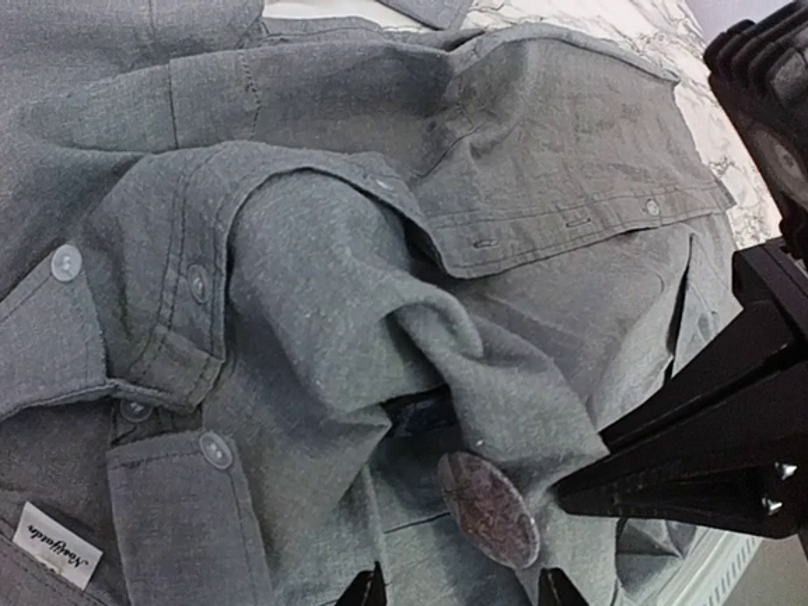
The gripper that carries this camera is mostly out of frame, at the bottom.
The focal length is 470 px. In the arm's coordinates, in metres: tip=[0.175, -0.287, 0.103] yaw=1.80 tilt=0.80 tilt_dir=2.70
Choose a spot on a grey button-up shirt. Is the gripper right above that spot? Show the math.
Grey button-up shirt: at (322, 220)
Going straight down, the gripper lands at: (346, 525)
Offset right in the picture: about -0.028 m
Offset up in the picture: about 0.084 m
Picture right, in the arm's axes = (cos(yaw), sin(yaw)) = (cos(1.80), sin(1.80)) = (-0.227, 0.974)
Picture up, in the arm's axes = (-sin(yaw), cos(yaw)) = (-0.974, -0.227)
Move = offset right * picture right + offset up * picture up = -0.028 * (-0.227, 0.974) + 0.084 * (-0.974, -0.227) = (-0.075, -0.046) m
Goal = tip + move = (0.175, -0.287) + (-0.075, -0.046) = (0.100, -0.333) m
Length of the move = sqrt((-0.075)^2 + (-0.046)^2) = 0.088 m
Lined up (within 0.02 m)? 0.088 >= 0.02, so no
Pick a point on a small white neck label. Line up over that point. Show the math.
Small white neck label: at (70, 567)
Going straight down, the gripper lands at: (346, 525)
Offset right in the picture: about -0.104 m
Offset up in the picture: about -0.019 m
Picture right, in the arm's axes = (cos(yaw), sin(yaw)) = (cos(1.80), sin(1.80)) = (-0.227, 0.974)
Picture up, in the arm's axes = (-sin(yaw), cos(yaw)) = (-0.974, -0.227)
Move = offset right * picture right + offset up * picture up = -0.104 * (-0.227, 0.974) + (-0.019) * (-0.974, -0.227) = (0.042, -0.097) m
Goal = tip + move = (0.175, -0.287) + (0.042, -0.097) = (0.217, -0.384) m
Length of the move = sqrt(0.042^2 + (-0.097)^2) = 0.106 m
Lined up before the move (within 0.02 m)? 0.106 >= 0.02, so no
